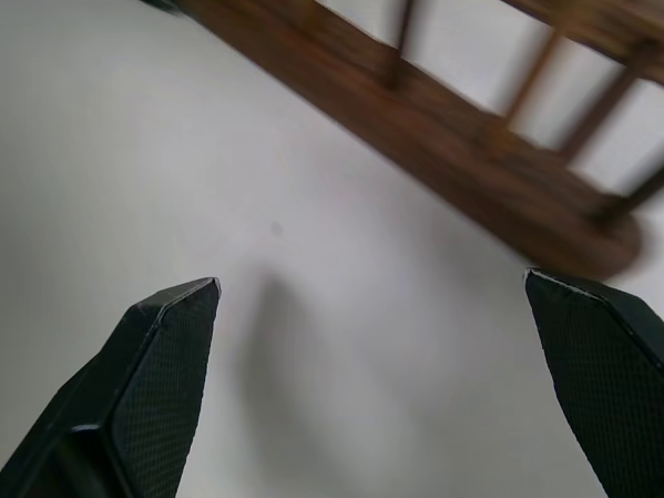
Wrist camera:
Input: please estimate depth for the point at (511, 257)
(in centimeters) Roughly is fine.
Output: Approximately 14 cm
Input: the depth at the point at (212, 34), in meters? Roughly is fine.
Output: Approximately 0.19 m
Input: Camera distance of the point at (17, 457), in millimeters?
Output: Approximately 52 mm
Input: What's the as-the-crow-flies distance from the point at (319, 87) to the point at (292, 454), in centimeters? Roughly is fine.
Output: Approximately 13 cm
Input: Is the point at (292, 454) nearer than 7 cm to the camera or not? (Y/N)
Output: N
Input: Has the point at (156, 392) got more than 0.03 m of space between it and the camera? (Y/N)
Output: Y
